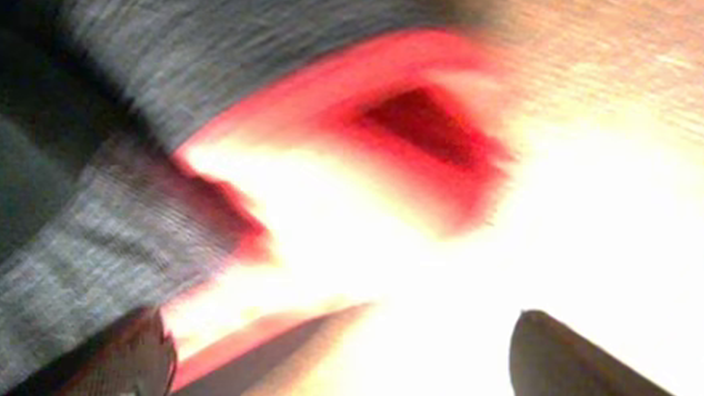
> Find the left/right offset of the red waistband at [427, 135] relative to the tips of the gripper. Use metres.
right 0.021 m
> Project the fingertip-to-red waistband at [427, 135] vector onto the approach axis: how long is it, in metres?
approx. 0.045 m
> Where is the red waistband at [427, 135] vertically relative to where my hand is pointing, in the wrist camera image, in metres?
up 0.020 m
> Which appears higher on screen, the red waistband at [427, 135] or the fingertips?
the red waistband at [427, 135]
